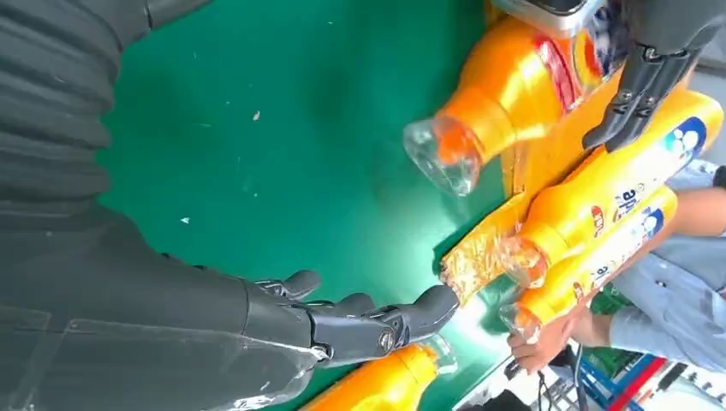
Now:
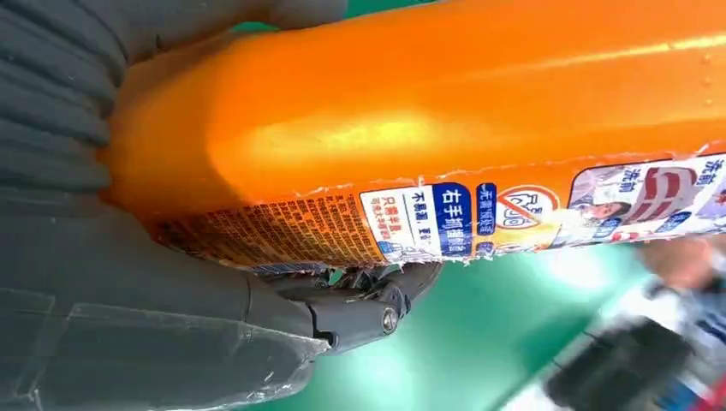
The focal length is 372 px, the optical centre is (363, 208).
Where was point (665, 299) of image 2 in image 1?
[523, 372]
